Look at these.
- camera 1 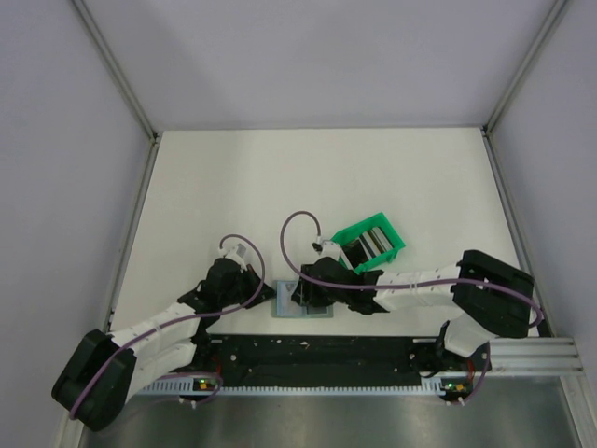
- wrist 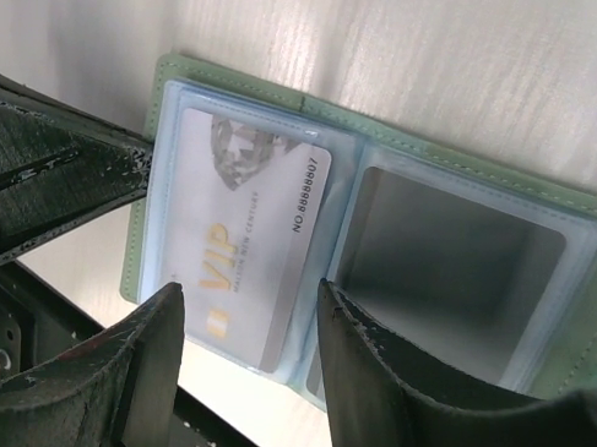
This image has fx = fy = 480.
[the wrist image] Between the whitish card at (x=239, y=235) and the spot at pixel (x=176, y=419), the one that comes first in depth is the whitish card at (x=239, y=235).
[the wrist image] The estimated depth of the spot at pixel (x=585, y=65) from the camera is twelve centimetres.
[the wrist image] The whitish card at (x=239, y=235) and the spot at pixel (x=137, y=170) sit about five centimetres from each other.
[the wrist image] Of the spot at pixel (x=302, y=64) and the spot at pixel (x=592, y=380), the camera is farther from the spot at pixel (x=302, y=64).
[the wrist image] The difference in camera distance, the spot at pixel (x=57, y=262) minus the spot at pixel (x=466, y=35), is twelve centimetres.
